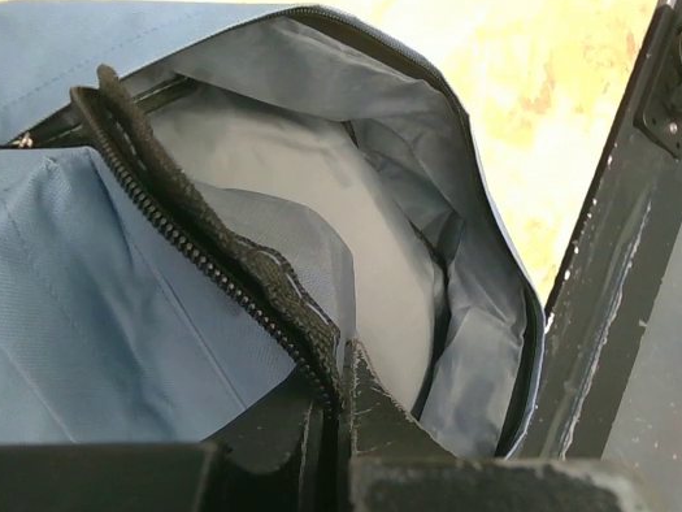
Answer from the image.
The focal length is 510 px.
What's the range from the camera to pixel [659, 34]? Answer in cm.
46
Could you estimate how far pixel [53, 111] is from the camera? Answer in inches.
9
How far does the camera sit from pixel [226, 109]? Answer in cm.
30
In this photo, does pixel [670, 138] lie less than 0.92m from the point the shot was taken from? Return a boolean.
true
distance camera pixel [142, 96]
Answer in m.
0.27
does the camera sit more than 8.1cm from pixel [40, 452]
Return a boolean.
false
